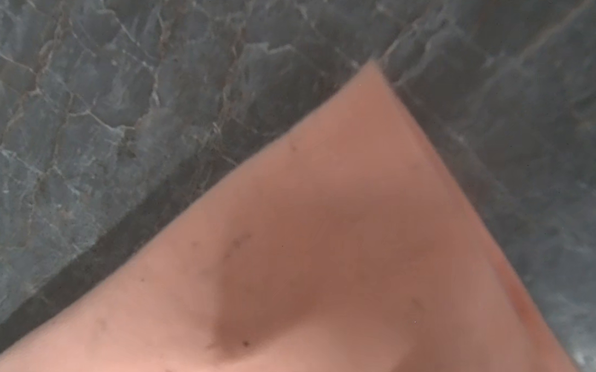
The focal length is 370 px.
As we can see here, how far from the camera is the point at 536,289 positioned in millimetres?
84

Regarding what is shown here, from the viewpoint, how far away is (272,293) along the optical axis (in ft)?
0.33

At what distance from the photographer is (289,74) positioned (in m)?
0.10

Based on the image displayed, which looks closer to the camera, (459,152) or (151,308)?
(459,152)

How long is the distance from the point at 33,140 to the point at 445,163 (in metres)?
0.13

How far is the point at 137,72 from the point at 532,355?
0.12 metres

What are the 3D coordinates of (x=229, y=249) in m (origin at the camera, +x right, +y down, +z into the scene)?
(-0.020, 0.017, 0.105)

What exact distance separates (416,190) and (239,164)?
4.7 centimetres

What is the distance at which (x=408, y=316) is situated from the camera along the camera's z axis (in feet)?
0.30

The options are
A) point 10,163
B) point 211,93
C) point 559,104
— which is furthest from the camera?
point 10,163

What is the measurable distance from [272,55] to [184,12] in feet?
0.09

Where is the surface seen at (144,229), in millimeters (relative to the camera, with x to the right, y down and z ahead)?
(-48, 13, 113)

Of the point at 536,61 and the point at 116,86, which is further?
the point at 116,86

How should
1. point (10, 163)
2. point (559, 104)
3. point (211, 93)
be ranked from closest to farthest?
point (559, 104)
point (211, 93)
point (10, 163)

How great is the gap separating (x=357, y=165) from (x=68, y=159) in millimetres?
92

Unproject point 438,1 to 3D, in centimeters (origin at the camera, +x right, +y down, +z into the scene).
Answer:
(3.0, -3.7, 8.4)

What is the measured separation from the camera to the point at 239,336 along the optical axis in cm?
10.5

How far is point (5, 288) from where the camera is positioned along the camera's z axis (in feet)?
0.44

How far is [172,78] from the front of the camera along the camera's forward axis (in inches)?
4.09

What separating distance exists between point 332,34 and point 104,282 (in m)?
0.10

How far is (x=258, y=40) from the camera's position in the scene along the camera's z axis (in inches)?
3.77

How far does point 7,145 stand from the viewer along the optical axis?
0.12 metres
